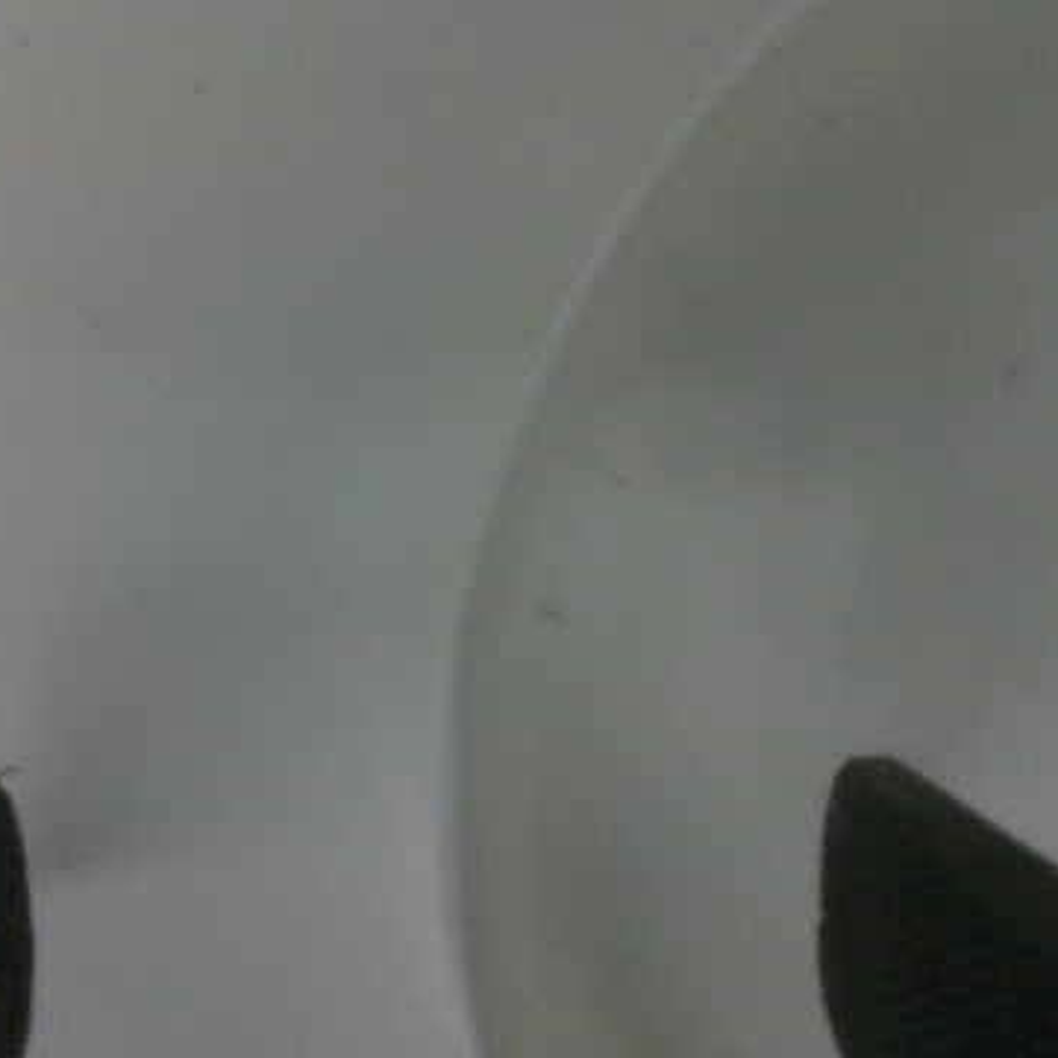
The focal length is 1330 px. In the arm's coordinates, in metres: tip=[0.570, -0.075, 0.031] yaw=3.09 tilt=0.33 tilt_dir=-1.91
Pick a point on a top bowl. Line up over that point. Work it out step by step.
Top bowl: pixel (906, 524)
Where the gripper would land: (408, 788)
Error right in the picture: about 0.056 m
Error up in the picture: about 0.025 m
Picture right, in the arm's axes = (cos(yaw), sin(yaw)) = (cos(3.09), sin(3.09)) = (-0.999, 0.052)
Picture up, in the arm's axes = (-sin(yaw), cos(yaw)) = (-0.052, -0.999)
Move = error right * picture right + error up * picture up = 0.056 * (-0.999, 0.052) + 0.025 * (-0.052, -0.999) = (-0.057, -0.022) m
Target = tip + move = (0.570, -0.075) + (-0.057, -0.022) = (0.513, -0.097) m
Distance to move = sqrt((-0.057)^2 + (-0.022)^2) = 0.061 m
Already lined up (within 0.02 m)? 0.061 >= 0.02, so no
